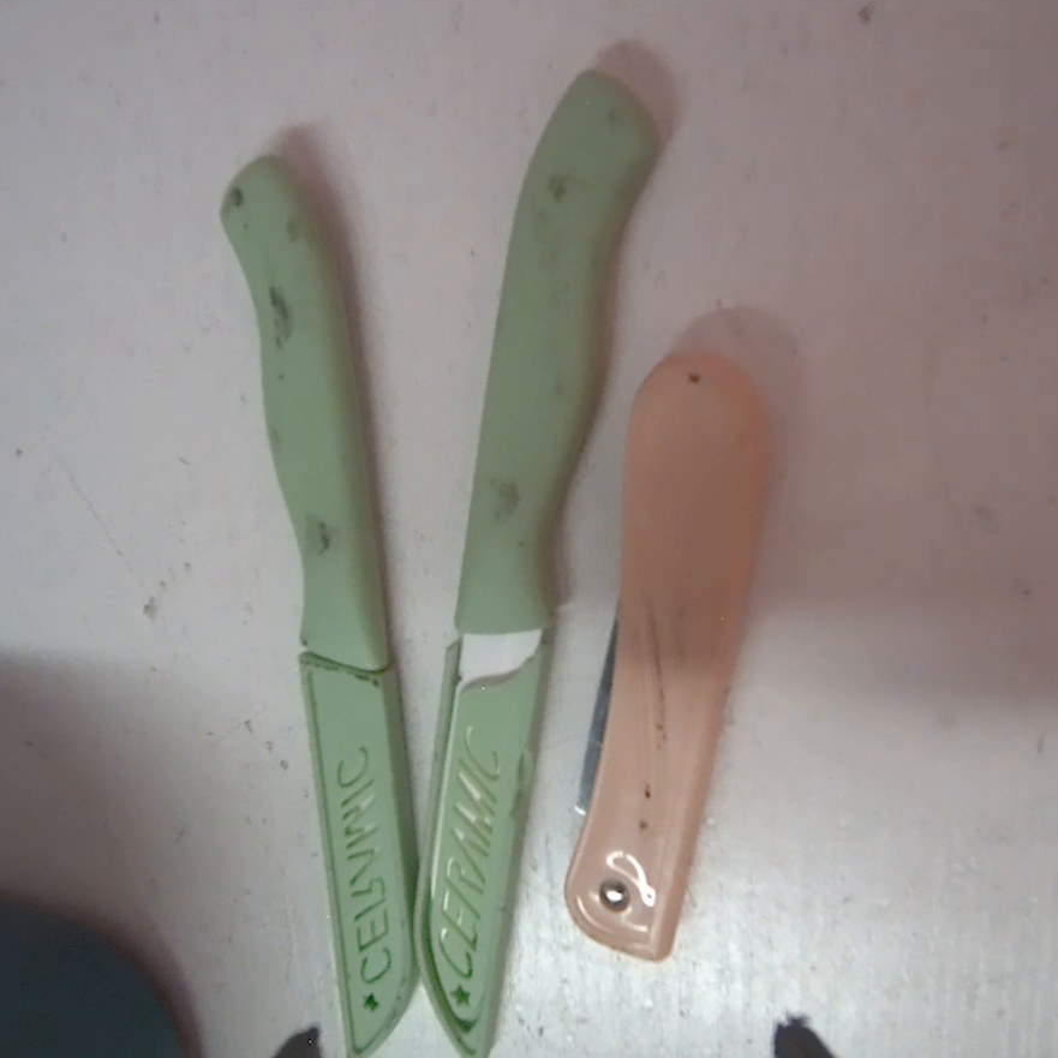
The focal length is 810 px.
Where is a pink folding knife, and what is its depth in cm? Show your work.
Location: (676, 646)
Endpoints: (632, 956), (716, 352)
Size in pixels = sqrt((716 - 632)^2 + (956 - 352)^2) = 610 px
Real size ≈ 10.3 cm
Depth = focal length * real size / size in pixels = 810 * 10.3 / 610 = 13.7 cm
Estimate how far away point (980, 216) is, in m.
0.125
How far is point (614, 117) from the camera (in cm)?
13.3
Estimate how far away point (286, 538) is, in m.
0.172
